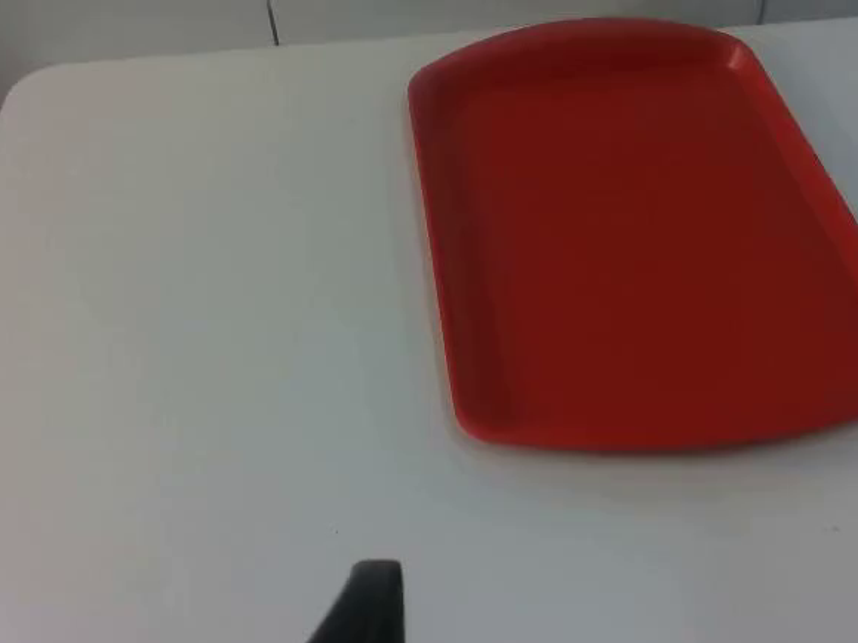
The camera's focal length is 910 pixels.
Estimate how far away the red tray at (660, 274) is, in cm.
56.1
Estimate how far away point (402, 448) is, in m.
0.48
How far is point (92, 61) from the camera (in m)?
0.73
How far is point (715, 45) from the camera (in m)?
0.68
